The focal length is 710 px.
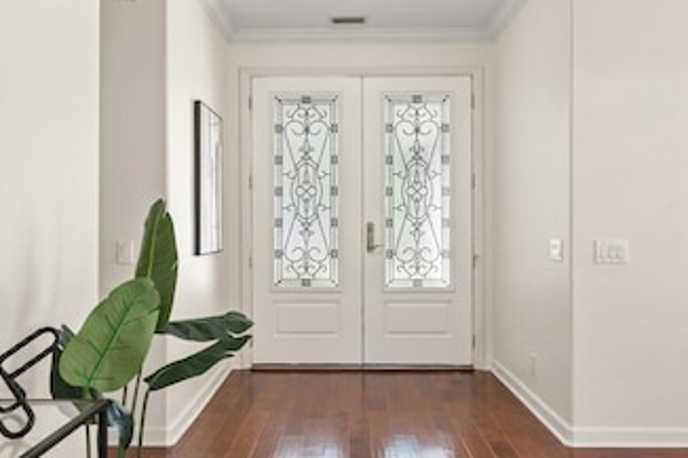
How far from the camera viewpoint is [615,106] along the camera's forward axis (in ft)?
12.8

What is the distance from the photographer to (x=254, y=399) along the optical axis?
497 centimetres

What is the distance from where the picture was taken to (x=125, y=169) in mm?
3907

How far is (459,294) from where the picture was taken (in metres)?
5.97

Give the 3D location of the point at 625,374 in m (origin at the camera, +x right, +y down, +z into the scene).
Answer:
(1.54, 0.80, 3.90)

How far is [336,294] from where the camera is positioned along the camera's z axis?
5992 mm

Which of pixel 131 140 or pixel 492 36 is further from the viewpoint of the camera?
pixel 492 36

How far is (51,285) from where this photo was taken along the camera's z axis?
2.35 meters

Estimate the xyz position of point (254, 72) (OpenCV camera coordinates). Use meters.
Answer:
(-0.75, -1.30, 5.95)

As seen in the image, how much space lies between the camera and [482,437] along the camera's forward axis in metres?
4.06

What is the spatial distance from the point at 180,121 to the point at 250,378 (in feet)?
7.56

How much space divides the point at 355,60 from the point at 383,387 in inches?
106

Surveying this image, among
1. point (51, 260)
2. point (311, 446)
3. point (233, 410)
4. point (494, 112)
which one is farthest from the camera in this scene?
point (494, 112)

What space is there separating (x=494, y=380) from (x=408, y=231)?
1400 millimetres

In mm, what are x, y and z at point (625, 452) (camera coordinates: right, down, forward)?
(1504, 1195, 3795)

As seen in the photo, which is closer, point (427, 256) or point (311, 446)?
point (311, 446)

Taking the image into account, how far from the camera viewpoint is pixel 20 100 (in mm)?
2133

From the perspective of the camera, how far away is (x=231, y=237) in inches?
231

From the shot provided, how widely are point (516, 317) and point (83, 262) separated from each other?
348 centimetres

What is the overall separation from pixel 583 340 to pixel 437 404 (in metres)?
1.30

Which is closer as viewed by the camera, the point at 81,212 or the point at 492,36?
the point at 81,212

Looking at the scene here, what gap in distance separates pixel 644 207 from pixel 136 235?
2.79 meters

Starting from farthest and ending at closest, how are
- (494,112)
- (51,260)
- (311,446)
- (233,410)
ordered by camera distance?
1. (494,112)
2. (233,410)
3. (311,446)
4. (51,260)
